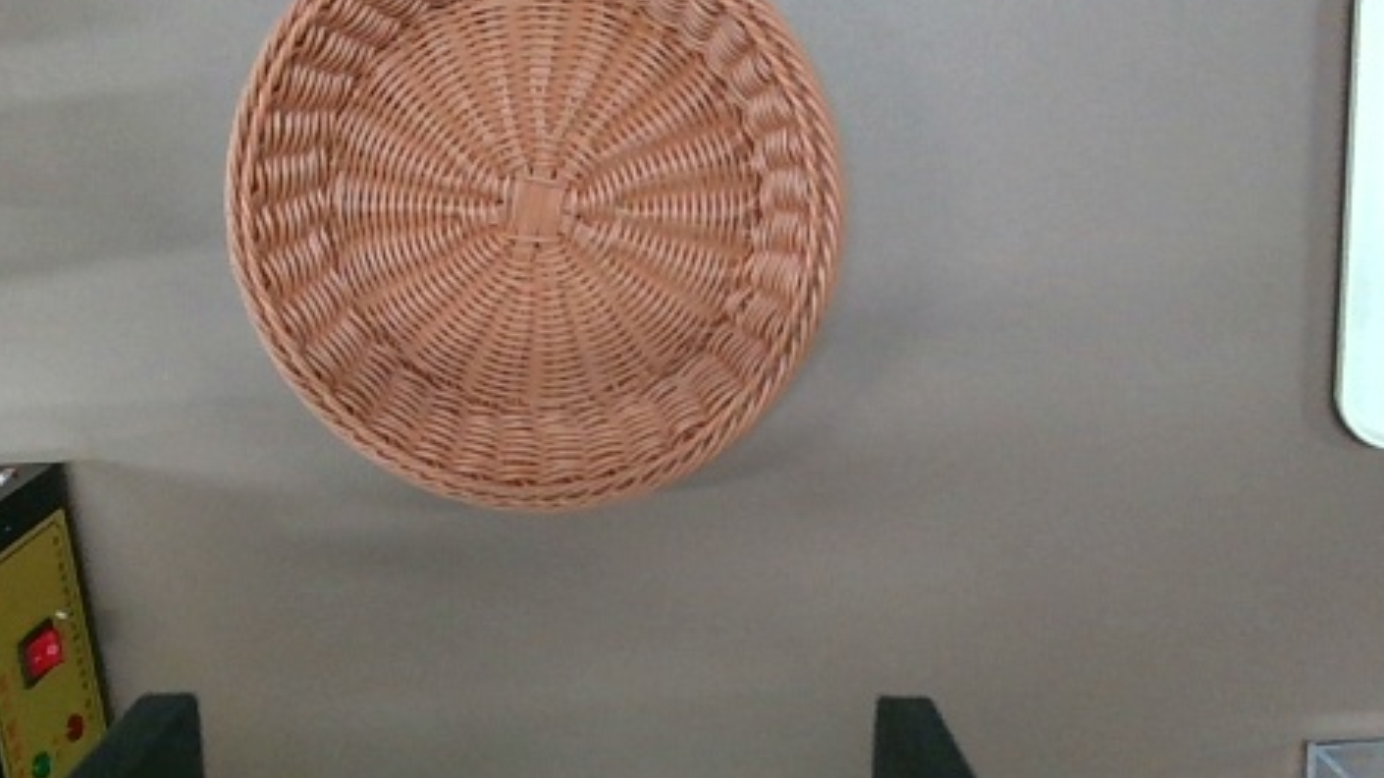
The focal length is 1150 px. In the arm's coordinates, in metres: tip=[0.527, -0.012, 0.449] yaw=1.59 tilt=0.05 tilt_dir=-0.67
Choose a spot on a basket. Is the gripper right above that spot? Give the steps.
Basket: pixel (537, 178)
Going straight down, the gripper lands at: (628, 280)
Error right in the image ≈ -0.045 m
Error up in the image ≈ 0.053 m
Image right, in the arm's axes = (cos(yaw), sin(yaw)) = (cos(1.59), sin(1.59)) = (-0.019, 1.000)
Image up, in the arm's axes = (-sin(yaw), cos(yaw)) = (-1.000, -0.019)
Move = error right · image right + error up · image up = -0.045 · (-0.019, 1.000) + 0.053 · (-1.000, -0.019) = (-0.052, -0.046) m
New position = tip + move = (0.527, -0.012) + (-0.052, -0.046) = (0.475, -0.058) m
Distance to move = √((-0.052)² + (-0.046)²) = 0.069 m
Lined up (within 0.02 m)? 0.069 ≥ 0.02, so no
